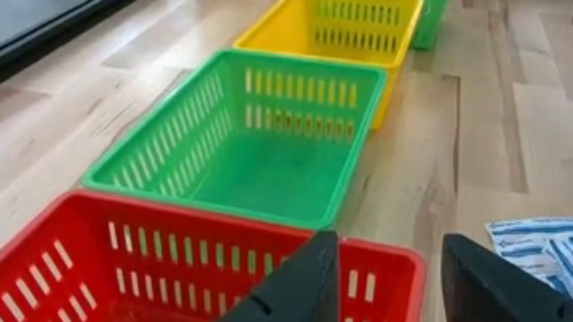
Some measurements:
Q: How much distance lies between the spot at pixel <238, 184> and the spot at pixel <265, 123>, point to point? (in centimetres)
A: Roughly 5.9 centimetres.
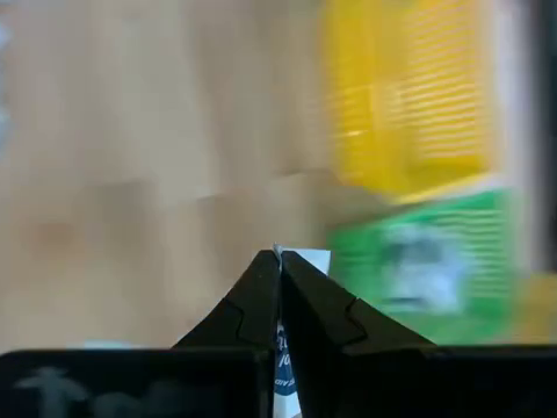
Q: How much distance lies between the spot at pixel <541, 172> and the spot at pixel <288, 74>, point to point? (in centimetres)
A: Roughly 36.8 centimetres.
